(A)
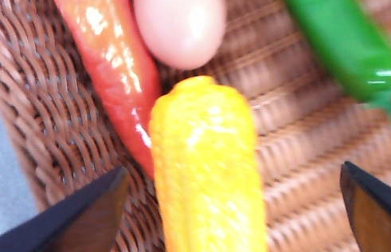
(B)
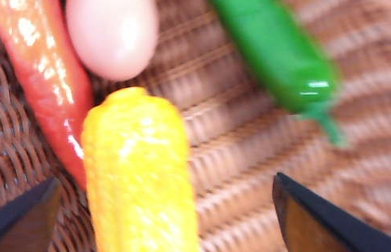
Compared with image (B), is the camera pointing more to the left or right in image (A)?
Left
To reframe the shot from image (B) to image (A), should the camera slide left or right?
Left
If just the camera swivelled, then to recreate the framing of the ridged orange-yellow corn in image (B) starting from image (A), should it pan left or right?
Right
